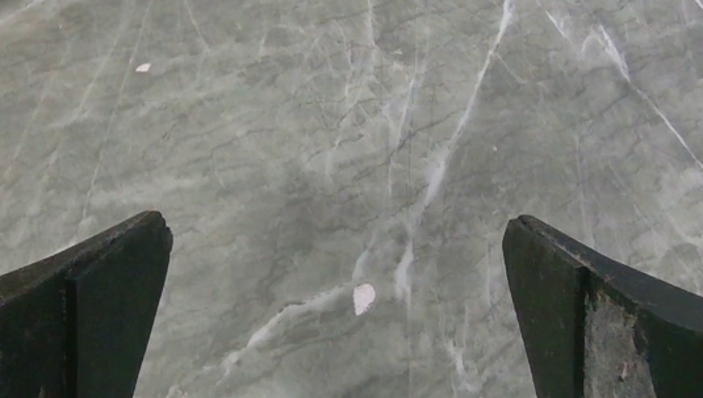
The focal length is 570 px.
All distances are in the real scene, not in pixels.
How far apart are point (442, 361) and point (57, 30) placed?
0.691 ft

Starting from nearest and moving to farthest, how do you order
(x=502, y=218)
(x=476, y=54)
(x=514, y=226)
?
(x=514, y=226) < (x=502, y=218) < (x=476, y=54)

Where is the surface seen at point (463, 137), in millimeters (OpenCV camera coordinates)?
(46, -25, 232)

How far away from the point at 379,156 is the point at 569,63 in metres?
0.10

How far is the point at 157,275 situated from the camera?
144 mm

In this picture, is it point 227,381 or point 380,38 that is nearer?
point 227,381

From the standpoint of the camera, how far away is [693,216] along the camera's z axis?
22.1 centimetres

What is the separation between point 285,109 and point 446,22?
8.7cm

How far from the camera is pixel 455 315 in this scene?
7.89 inches

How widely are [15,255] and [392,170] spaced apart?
0.14m

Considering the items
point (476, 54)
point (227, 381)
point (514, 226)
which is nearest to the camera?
point (514, 226)

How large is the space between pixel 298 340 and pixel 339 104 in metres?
0.10

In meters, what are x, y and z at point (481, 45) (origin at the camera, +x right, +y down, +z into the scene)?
(0.059, -0.070, 0.253)

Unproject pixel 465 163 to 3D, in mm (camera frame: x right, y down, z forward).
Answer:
(46, -14, 226)

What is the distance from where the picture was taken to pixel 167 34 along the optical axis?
24.7 cm

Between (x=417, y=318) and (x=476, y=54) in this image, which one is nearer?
(x=417, y=318)

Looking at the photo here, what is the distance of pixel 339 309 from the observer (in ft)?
0.65

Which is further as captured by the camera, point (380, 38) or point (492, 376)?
point (380, 38)

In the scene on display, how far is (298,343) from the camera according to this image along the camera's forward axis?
194 millimetres

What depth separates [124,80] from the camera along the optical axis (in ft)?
0.77

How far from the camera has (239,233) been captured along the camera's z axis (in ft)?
0.69

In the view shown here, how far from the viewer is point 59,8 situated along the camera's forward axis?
25.0 centimetres

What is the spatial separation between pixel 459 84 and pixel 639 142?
3.09 inches
